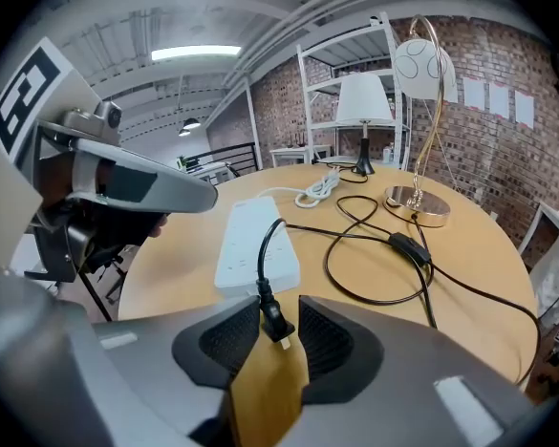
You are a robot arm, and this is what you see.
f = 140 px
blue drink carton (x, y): No blue drink carton in this image
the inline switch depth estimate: 142 mm
